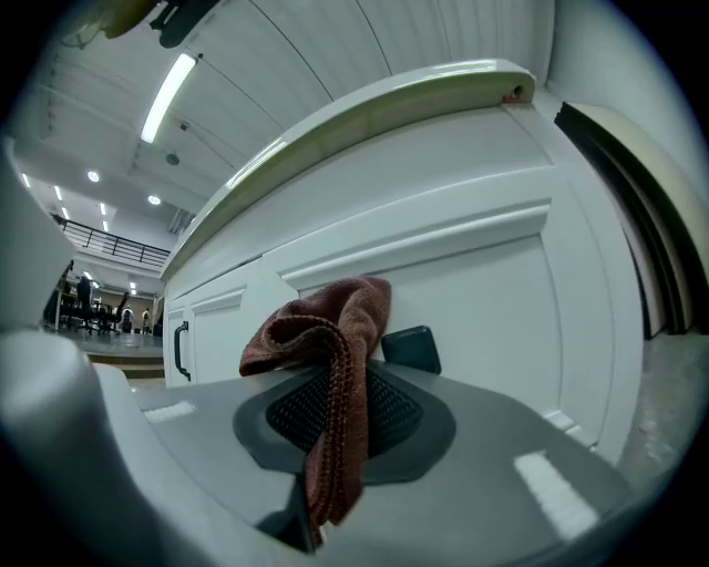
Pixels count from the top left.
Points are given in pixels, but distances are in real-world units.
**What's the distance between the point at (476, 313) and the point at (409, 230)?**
Going straight from the point at (476, 313) to the point at (409, 230) covers 7.1 cm.

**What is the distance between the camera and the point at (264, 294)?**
The point at (264, 294) has a depth from the camera of 16.3 cm.

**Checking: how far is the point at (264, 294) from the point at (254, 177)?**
The direct distance between the point at (264, 294) and the point at (254, 177) works out to 15.0 cm.

